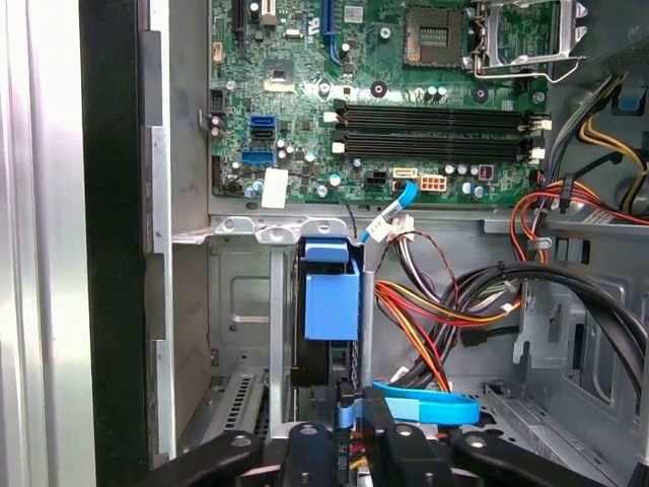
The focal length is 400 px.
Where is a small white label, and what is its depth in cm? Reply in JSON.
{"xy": [275, 189], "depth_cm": 23.5}
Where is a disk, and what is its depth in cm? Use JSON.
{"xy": [331, 293], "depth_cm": 15.8}
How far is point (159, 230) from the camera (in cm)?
14.4
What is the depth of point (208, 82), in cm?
28.5
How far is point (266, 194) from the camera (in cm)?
23.3
